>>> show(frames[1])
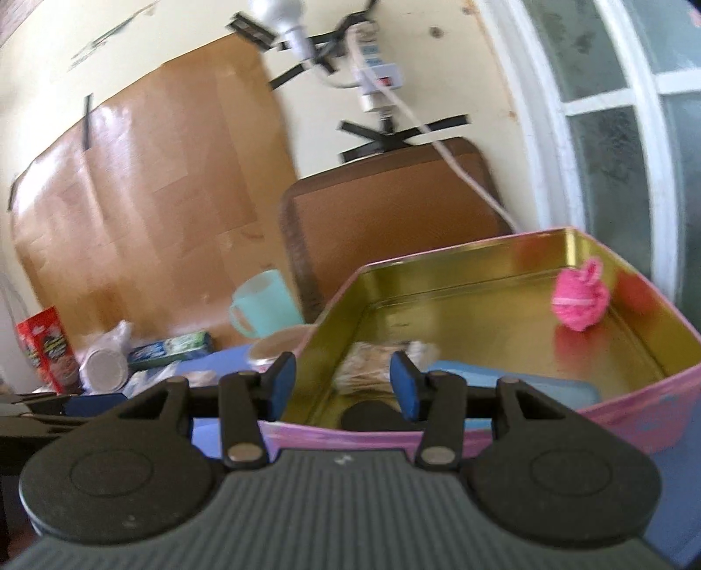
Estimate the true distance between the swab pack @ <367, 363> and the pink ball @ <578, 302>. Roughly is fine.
21 centimeters
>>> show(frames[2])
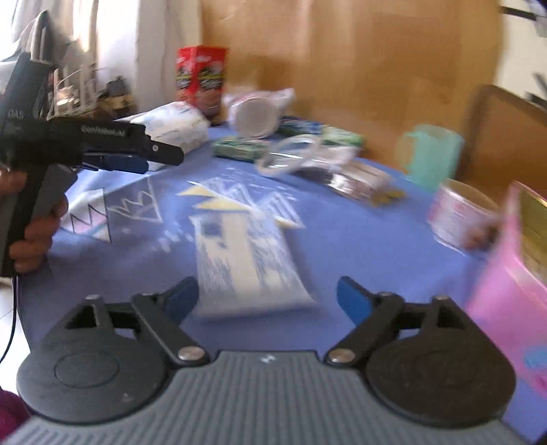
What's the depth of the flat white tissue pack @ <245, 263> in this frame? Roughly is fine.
19 centimeters
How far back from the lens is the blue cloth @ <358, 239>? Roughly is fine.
23 centimeters
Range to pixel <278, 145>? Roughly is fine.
36 centimeters
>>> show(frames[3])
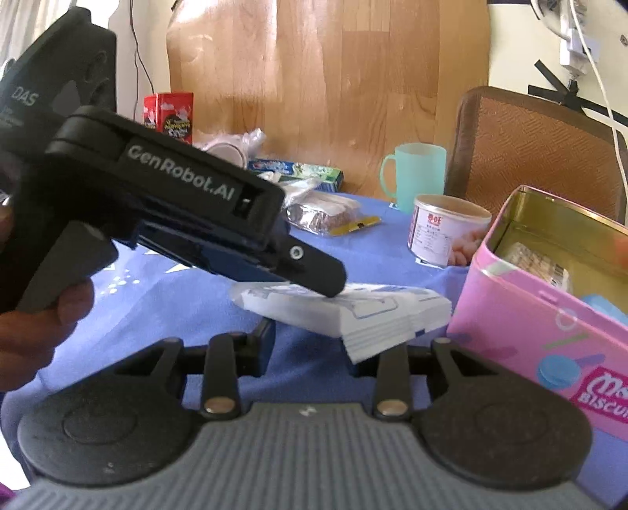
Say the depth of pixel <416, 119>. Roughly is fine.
44 centimeters
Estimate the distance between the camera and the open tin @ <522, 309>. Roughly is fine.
12 centimeters
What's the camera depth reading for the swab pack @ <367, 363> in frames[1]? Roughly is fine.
30 centimeters
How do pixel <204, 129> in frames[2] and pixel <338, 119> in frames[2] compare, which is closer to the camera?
Pixel <204, 129> in frames[2]
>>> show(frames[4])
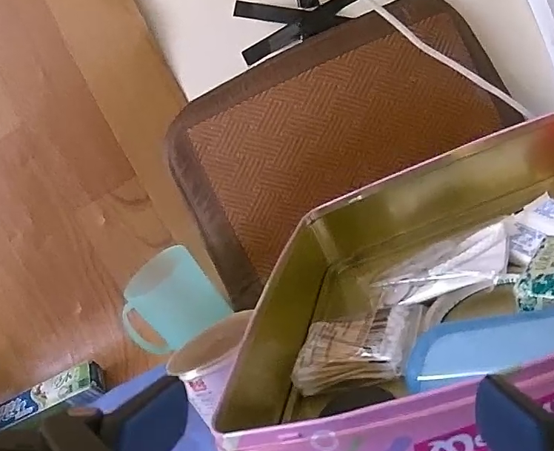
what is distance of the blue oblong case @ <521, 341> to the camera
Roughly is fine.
25 centimeters
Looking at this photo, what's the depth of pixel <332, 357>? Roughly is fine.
34 centimeters
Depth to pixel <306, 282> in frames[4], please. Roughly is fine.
45 centimeters
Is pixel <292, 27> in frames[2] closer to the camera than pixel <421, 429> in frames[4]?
No
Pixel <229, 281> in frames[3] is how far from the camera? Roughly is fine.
22 centimeters
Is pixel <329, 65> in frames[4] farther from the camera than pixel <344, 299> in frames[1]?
Yes
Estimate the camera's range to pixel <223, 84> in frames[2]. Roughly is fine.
51 centimeters
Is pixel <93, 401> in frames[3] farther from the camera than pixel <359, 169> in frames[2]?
No
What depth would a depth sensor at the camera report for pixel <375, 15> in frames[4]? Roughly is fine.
55 centimeters
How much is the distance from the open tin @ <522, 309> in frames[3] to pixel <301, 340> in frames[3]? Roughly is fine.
13 centimeters
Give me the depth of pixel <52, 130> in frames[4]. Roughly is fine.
57 centimeters
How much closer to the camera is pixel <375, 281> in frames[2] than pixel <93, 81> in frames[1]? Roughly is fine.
25 centimeters
